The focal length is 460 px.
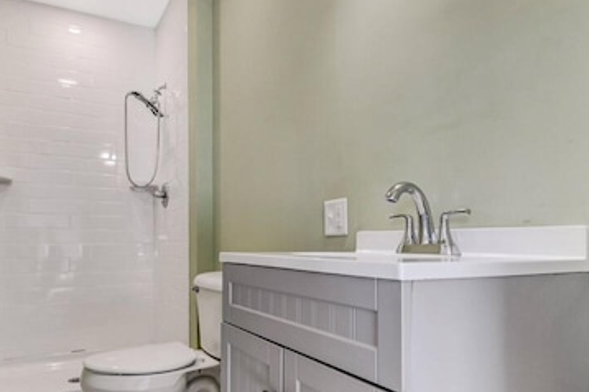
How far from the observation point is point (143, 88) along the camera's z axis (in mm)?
3285

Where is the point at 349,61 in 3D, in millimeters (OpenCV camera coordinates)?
(160, -403, 1452)

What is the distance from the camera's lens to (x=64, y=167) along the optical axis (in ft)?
9.66

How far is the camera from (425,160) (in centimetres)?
117

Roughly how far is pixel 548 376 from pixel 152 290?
2822mm

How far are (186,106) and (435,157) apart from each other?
177cm

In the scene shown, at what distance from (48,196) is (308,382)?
8.71ft

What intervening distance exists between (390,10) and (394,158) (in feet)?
1.32

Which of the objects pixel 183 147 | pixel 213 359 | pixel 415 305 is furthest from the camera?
pixel 183 147

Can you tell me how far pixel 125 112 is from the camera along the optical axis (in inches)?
124

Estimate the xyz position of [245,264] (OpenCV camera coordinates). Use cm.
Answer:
(-12, 16, 105)

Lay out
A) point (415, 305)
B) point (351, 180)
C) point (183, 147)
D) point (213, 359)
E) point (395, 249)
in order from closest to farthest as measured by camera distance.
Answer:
point (415, 305), point (395, 249), point (351, 180), point (213, 359), point (183, 147)

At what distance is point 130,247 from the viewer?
3120 mm

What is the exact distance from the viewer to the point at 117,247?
307 centimetres

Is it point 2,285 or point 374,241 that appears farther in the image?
point 2,285

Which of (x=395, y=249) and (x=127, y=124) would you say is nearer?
(x=395, y=249)

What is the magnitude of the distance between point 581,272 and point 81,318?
114 inches

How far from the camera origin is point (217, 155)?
7.84 ft

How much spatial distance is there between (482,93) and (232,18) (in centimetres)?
156

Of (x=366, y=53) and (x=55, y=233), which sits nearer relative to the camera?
(x=366, y=53)

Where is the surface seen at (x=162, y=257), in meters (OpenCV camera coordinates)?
(-0.90, 0.42, 3.01)

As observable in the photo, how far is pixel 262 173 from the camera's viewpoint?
6.36 ft

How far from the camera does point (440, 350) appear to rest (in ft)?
2.18
